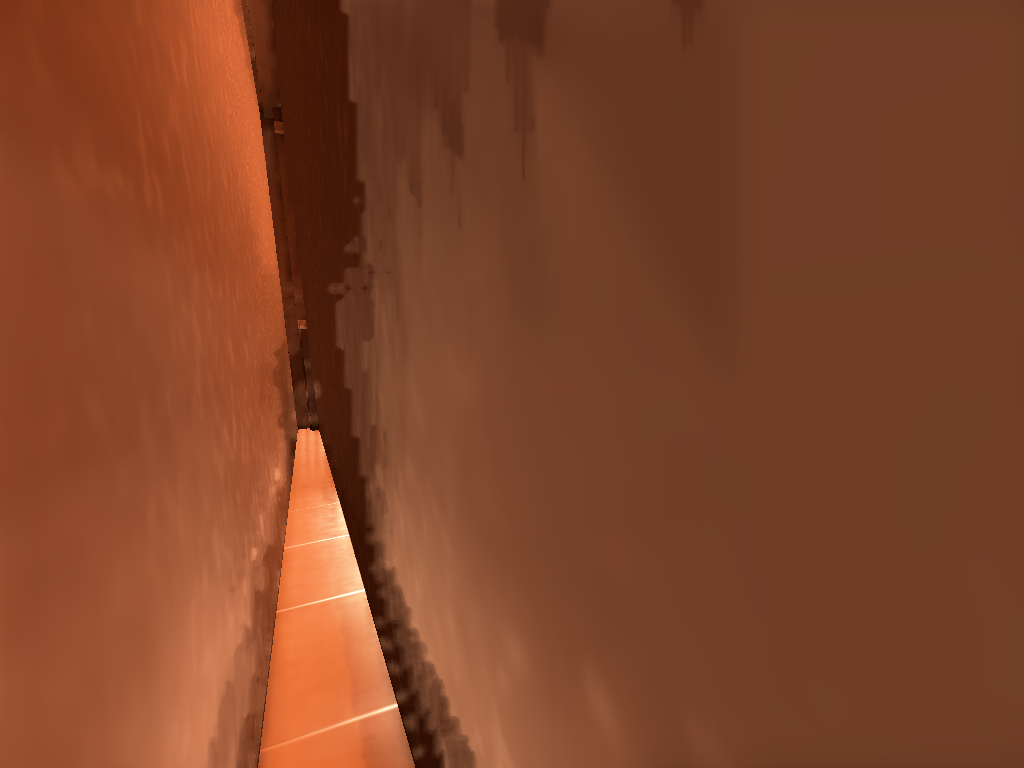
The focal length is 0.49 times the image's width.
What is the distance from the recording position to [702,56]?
5.17 inches

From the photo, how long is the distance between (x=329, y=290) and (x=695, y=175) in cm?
160.0

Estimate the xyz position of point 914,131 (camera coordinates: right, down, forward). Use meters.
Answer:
(0.069, -0.043, 0.090)

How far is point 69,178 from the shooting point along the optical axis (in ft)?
1.31

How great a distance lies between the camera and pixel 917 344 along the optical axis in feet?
0.30

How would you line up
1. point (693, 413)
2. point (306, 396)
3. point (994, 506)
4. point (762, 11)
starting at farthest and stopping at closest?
point (306, 396)
point (693, 413)
point (762, 11)
point (994, 506)

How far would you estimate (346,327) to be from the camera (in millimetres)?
1184

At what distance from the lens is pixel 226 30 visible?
232.7 centimetres

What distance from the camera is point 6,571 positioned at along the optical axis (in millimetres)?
263

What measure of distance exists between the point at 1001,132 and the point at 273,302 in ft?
14.05

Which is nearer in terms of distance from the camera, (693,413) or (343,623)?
(693,413)

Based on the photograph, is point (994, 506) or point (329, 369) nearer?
point (994, 506)

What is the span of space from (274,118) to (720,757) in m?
7.61

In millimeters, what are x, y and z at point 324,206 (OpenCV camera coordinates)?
(-503, -476, 1405)

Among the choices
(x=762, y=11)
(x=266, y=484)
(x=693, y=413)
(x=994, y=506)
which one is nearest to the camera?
(x=994, y=506)

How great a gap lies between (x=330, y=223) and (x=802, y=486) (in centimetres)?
133.5

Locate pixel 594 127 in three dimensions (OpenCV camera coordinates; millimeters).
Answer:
(28, -88, 179)

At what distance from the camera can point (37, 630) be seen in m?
0.28

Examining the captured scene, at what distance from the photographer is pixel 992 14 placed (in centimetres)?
7.8

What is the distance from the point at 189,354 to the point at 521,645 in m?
0.68

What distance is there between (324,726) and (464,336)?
0.99 metres

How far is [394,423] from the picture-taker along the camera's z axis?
67.5 centimetres

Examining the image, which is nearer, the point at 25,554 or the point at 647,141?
the point at 647,141
